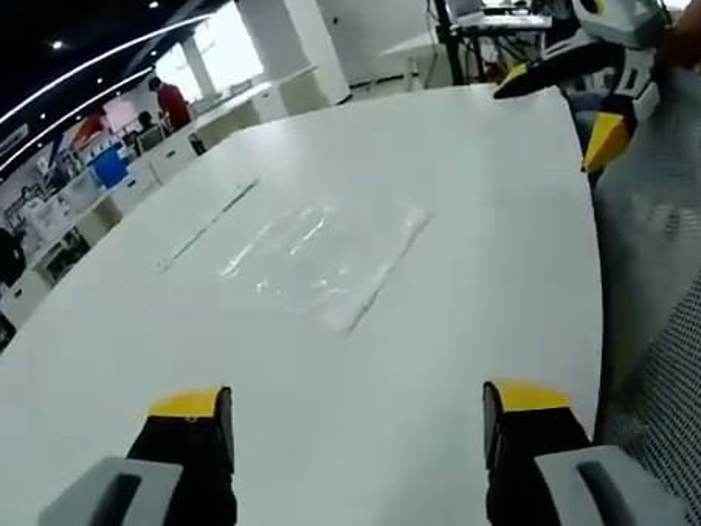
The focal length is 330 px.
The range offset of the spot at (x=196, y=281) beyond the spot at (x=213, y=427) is 337 millimetres.
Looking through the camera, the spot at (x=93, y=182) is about 1776 millimetres away.
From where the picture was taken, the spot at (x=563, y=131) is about 394 millimetres away.
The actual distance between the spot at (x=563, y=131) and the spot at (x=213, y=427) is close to 539 millimetres.
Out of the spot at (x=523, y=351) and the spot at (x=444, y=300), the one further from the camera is the spot at (x=444, y=300).
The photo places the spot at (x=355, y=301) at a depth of 297 millimetres.
